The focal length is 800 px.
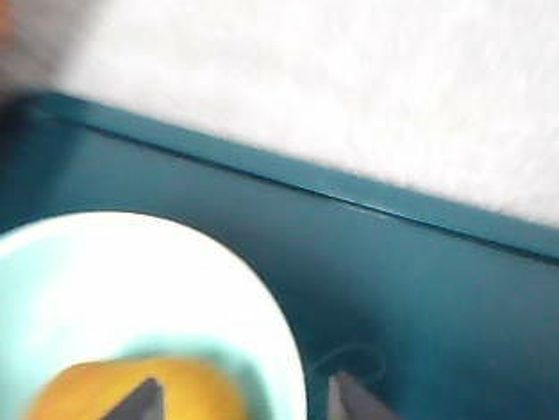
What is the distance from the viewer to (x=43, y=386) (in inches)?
9.64

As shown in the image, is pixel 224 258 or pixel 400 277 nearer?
pixel 224 258

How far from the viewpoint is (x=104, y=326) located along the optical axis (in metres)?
0.273

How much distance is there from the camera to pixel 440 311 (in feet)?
0.884

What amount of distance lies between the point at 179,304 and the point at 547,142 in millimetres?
142

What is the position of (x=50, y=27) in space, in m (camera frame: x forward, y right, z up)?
(0.346, -0.099, 0.079)

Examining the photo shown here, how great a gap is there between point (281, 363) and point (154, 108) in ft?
0.466

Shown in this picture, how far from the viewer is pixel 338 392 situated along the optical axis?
116 millimetres

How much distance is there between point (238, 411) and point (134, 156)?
0.120 m

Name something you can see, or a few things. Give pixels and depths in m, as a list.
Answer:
- plate (497, 319): 0.266 m

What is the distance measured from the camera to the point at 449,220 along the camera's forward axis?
0.914 feet

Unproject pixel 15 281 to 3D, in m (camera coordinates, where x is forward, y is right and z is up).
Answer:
(0.251, -0.084, -0.023)

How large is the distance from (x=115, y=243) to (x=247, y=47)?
11.4cm

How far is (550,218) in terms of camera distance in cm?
27.9

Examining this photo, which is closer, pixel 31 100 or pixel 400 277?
pixel 400 277

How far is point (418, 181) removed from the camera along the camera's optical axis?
0.292 metres

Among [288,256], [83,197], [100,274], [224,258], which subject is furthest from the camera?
[83,197]

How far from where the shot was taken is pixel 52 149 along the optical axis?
31.8 centimetres
